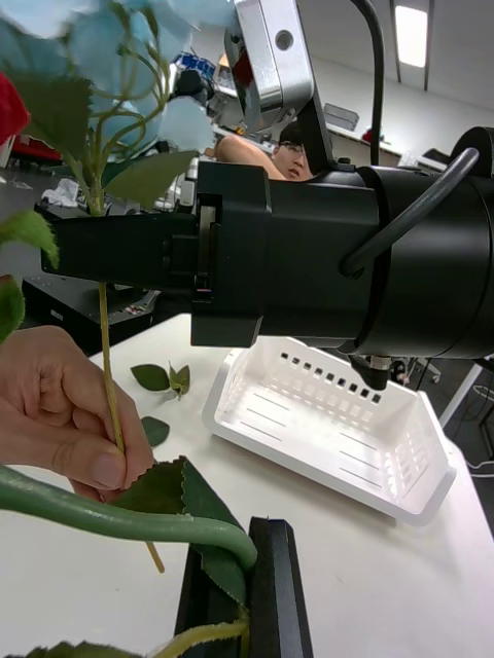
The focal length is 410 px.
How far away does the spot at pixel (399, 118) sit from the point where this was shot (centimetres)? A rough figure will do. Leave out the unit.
517
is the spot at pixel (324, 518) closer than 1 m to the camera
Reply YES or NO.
YES
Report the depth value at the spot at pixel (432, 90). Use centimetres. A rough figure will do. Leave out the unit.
498
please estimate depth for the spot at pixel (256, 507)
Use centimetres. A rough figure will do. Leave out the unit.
52
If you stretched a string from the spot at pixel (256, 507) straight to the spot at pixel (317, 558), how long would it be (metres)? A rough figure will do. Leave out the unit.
0.09
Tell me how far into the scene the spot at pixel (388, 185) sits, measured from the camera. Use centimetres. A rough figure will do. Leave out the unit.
15
